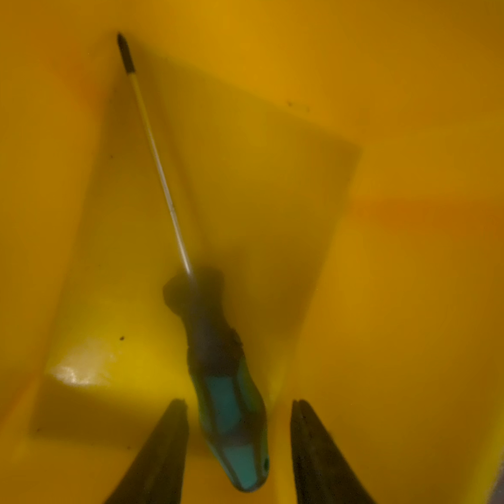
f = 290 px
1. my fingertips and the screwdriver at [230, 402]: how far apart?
The fingertips are 11 millimetres from the screwdriver at [230, 402].
